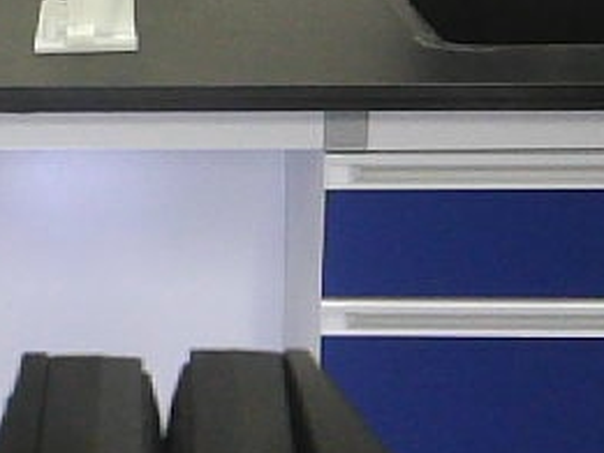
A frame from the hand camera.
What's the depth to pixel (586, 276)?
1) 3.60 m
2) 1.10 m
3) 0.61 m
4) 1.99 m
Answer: 2) 1.10 m
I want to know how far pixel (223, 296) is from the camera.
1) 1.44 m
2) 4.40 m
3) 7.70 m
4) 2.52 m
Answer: 1) 1.44 m
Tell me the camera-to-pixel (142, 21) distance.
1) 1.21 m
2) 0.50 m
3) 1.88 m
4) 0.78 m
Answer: 1) 1.21 m
